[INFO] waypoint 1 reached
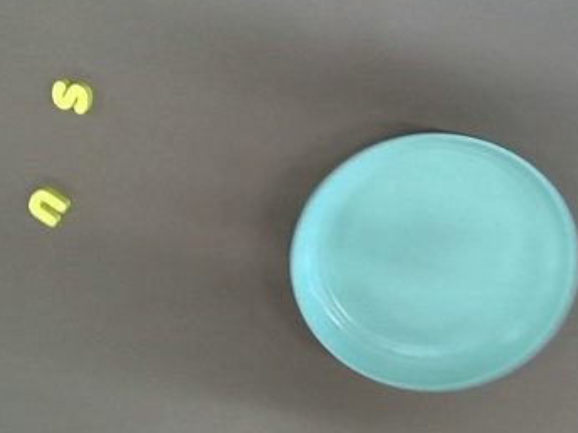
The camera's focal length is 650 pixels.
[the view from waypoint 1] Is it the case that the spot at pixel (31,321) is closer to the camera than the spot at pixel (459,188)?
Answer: No
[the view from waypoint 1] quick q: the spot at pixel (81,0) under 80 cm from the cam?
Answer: Yes
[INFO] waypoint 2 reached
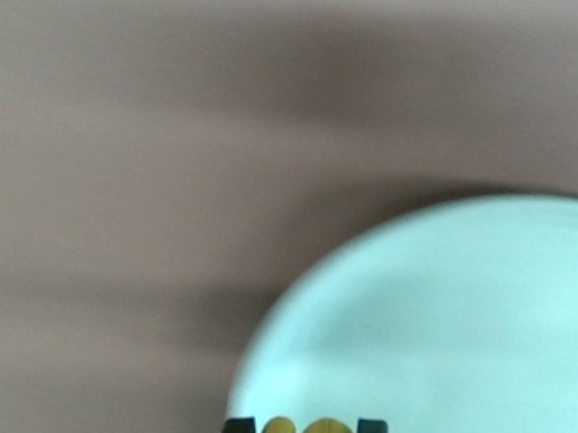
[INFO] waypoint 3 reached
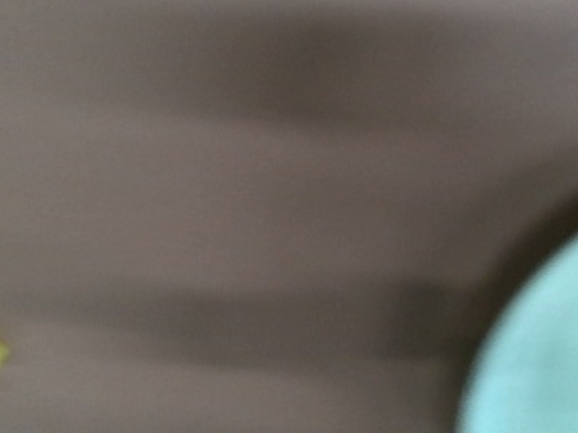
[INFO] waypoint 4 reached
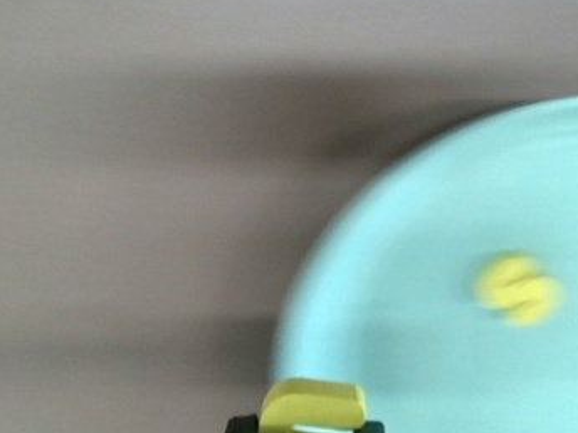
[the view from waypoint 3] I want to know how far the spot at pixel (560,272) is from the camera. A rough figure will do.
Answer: 19 cm
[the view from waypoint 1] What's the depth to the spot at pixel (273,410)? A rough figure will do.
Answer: 54 cm
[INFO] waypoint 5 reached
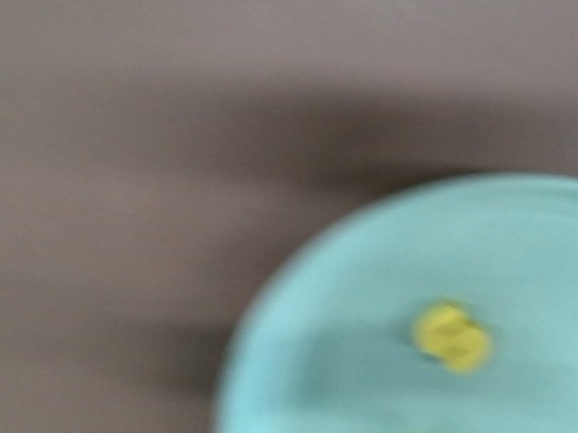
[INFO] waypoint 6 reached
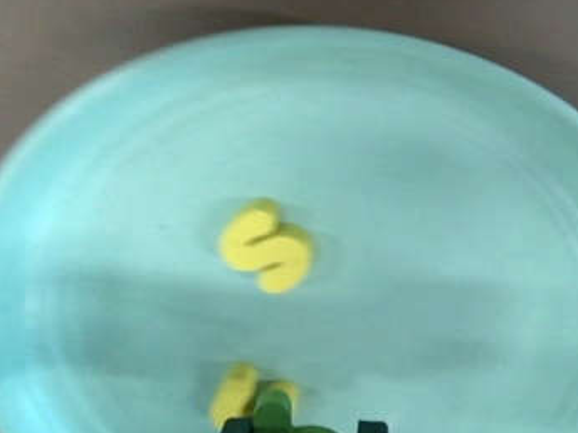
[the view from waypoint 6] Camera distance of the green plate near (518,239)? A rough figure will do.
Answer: 17 cm
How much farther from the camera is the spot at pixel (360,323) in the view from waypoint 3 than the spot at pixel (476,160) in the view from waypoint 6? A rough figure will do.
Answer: 7 cm
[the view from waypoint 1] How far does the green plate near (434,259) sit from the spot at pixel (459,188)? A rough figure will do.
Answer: 6 cm
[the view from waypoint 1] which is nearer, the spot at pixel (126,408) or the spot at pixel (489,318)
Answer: The spot at pixel (489,318)
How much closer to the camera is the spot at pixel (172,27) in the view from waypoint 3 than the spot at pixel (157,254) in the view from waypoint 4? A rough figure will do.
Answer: 3 cm
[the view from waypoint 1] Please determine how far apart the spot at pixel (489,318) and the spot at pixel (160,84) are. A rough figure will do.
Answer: 29 cm
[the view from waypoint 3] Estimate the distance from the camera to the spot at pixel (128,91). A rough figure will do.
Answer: 21 cm
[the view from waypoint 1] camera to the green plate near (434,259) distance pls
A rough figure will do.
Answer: 47 cm
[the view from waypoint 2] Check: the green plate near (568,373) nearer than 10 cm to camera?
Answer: No
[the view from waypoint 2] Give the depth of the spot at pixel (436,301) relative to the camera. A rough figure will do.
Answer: 23 cm
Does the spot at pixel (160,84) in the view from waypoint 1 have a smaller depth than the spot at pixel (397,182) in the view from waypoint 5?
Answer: No
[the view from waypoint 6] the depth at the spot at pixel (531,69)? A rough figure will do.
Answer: 16 cm
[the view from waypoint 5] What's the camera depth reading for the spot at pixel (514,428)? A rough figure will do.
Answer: 24 cm
